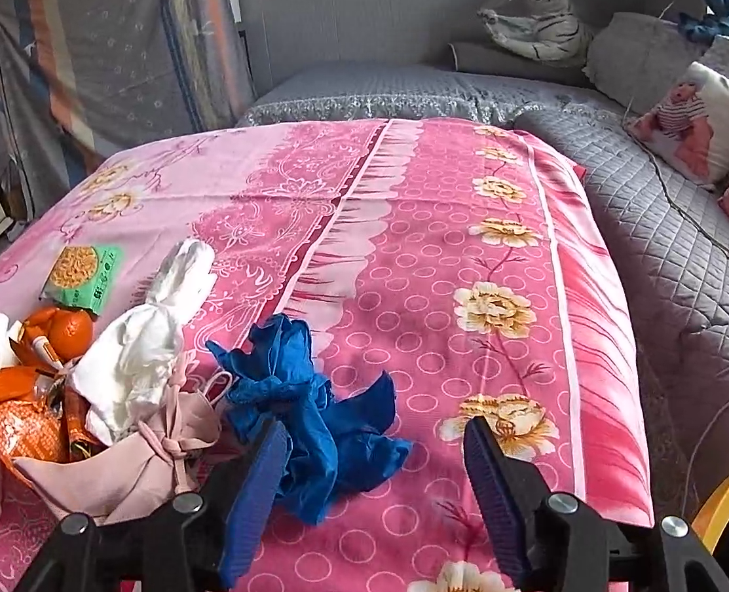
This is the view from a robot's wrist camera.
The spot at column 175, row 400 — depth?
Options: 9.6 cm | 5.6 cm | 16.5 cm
16.5 cm
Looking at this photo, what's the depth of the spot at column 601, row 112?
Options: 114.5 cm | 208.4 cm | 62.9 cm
114.5 cm
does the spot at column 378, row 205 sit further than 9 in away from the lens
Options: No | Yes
Yes
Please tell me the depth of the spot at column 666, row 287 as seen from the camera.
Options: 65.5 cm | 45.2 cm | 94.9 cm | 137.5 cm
45.2 cm
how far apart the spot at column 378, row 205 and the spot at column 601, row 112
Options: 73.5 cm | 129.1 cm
129.1 cm
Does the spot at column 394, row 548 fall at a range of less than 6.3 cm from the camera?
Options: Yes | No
No
